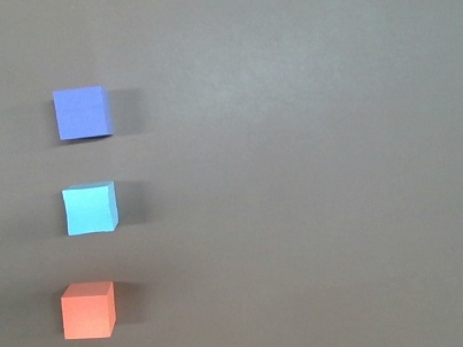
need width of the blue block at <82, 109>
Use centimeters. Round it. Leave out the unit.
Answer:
6
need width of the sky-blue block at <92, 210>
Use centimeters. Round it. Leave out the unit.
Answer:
6
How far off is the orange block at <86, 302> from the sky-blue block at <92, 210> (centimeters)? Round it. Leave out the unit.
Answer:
13
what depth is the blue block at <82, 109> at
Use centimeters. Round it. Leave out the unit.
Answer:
55
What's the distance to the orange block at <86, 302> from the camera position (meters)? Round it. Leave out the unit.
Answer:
0.59
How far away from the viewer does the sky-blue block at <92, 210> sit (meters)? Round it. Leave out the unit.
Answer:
0.57
